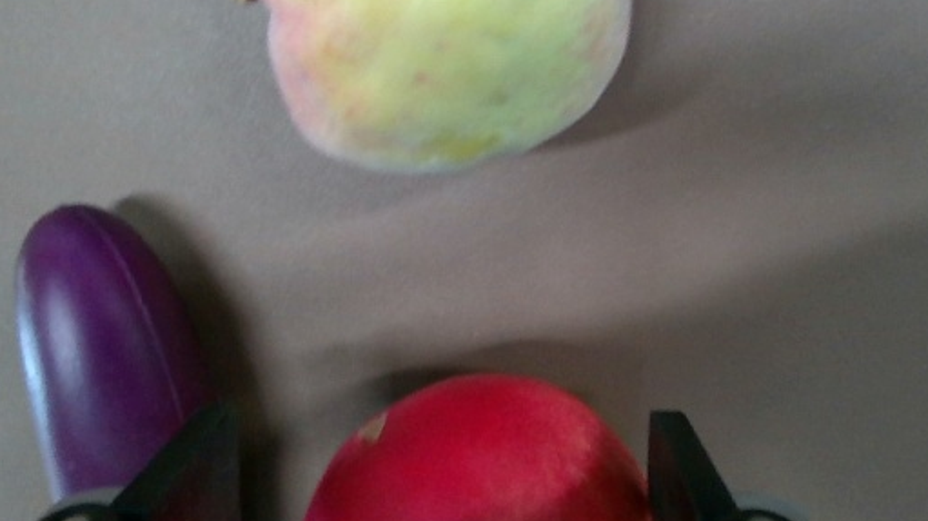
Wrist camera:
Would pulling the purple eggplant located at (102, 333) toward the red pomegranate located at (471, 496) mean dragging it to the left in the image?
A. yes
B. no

B

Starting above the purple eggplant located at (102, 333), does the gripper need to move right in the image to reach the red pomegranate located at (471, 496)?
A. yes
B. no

A

